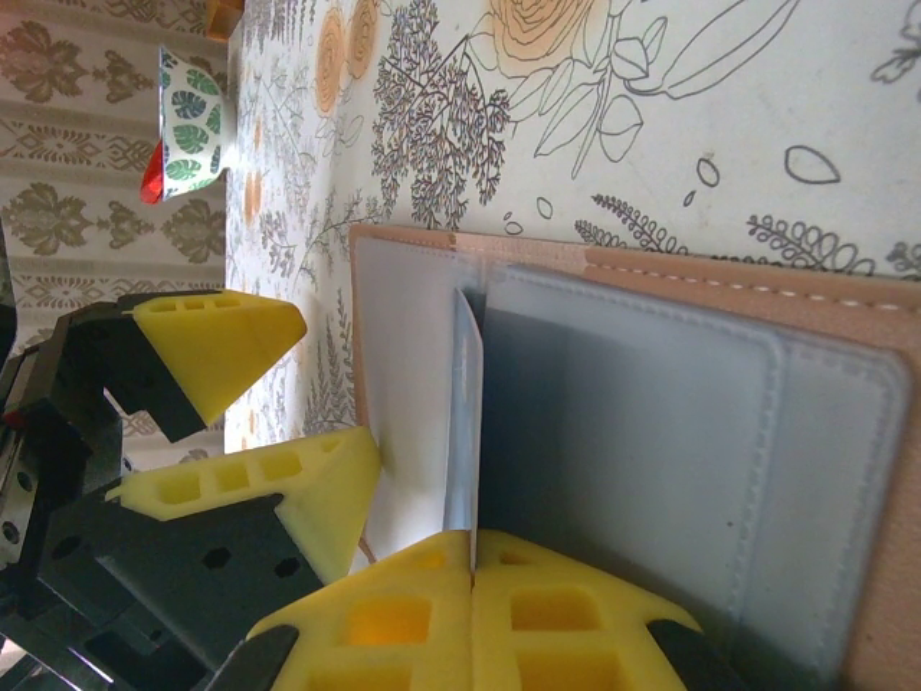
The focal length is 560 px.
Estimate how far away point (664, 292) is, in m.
0.076
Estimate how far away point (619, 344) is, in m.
0.083
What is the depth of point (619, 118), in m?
0.086
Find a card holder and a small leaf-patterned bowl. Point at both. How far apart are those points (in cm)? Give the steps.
Card holder: pixel (698, 452), depth ≈ 7.1 cm
Small leaf-patterned bowl: pixel (196, 114), depth ≈ 43.1 cm
Gap across the image ≈ 30.6 cm
Depth gap = 43.1 - 7.1 = 36.0 cm
Straight-line distance = √(gap across the image² + depth gap²) = √(30.6² + 36.0²) = 47.2 cm
